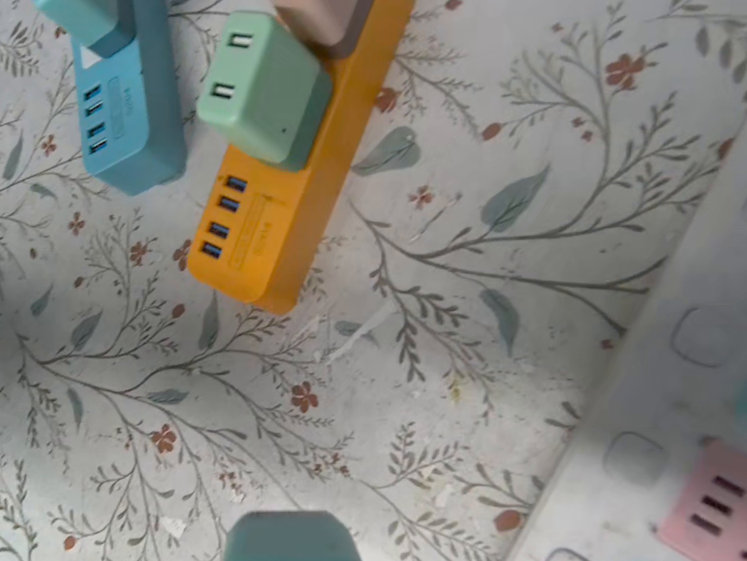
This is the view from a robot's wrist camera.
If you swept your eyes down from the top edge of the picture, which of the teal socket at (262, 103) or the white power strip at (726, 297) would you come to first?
The teal socket.
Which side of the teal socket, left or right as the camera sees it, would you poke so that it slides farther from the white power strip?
Right.
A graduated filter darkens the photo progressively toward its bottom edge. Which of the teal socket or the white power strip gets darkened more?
The white power strip.
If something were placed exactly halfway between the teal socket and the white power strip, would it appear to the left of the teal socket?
No.
